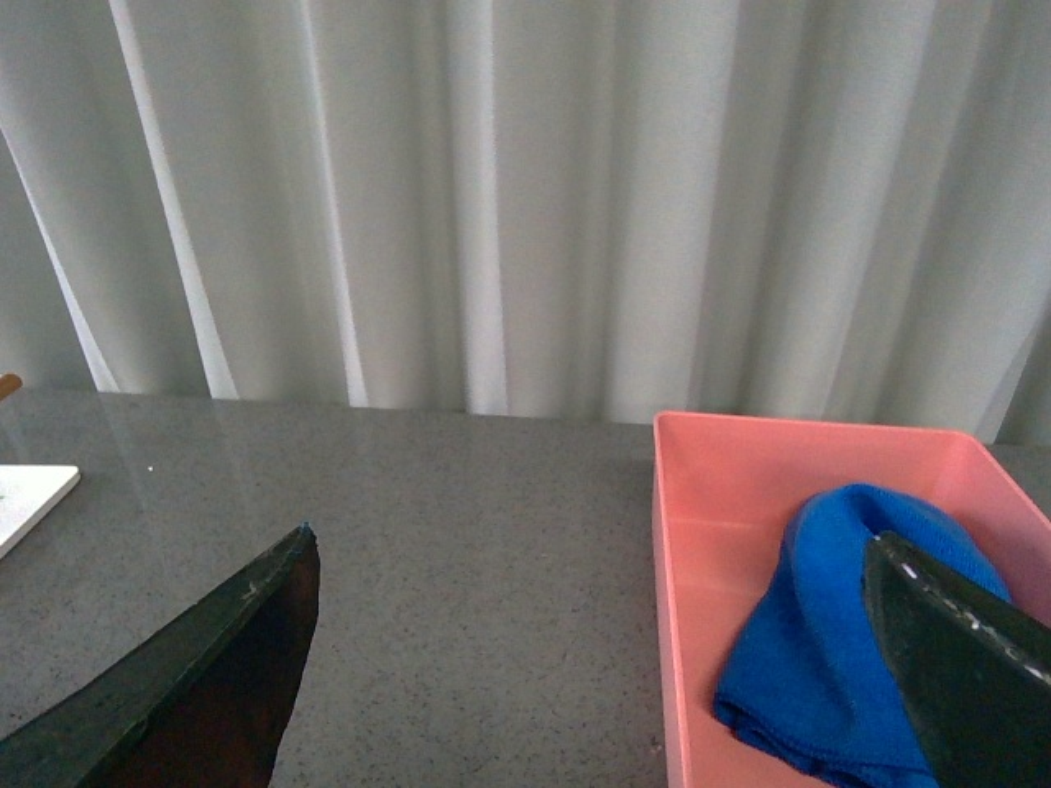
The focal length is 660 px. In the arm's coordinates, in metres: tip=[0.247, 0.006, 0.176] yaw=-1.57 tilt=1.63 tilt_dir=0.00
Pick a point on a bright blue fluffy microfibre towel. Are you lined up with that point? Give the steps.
Bright blue fluffy microfibre towel: at (808, 690)
Spot straight below the gripper: below the picture
Error right in the picture ~ 0.158 m
Error up in the picture ~ 0.192 m
Picture right, in the arm's axes = (cos(yaw), sin(yaw)) = (cos(-1.57), sin(-1.57)) = (0.001, -1.000)
Picture up, in the arm's axes = (-sin(yaw), cos(yaw)) = (1.000, 0.001)
Move = error right * picture right + error up * picture up = 0.158 * (0.001, -1.000) + 0.192 * (1.000, 0.001) = (0.192, -0.158) m
Target = tip + move = (0.247, 0.006) + (0.192, -0.158) = (0.439, -0.152) m
Distance to move = sqrt(0.192**2 + (-0.158)**2) = 0.249 m
Lined up (within 0.02 m)? 0.249 >= 0.02, so no
